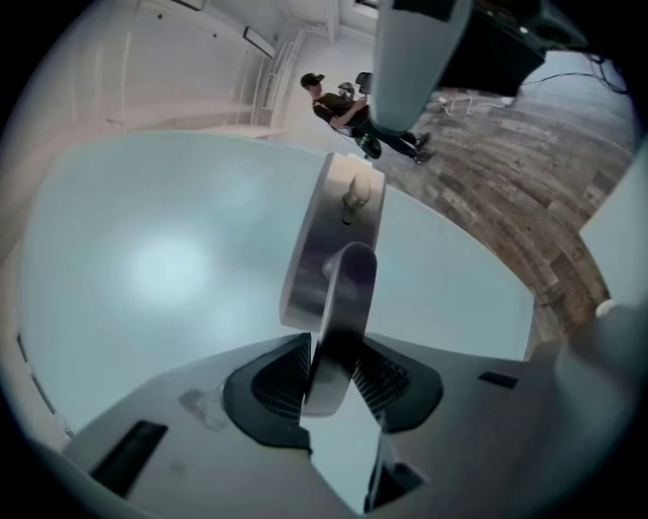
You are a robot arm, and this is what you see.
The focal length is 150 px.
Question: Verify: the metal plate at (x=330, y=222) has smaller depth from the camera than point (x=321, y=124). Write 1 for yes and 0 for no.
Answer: 1

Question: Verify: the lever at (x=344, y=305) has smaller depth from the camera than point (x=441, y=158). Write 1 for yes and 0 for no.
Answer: 1

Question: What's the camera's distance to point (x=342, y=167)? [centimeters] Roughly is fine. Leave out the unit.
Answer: 13

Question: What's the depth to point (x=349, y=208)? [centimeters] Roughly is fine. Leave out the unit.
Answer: 12

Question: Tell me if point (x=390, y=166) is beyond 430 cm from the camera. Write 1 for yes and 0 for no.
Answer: 0

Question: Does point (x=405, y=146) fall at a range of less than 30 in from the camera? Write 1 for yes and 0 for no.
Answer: 0

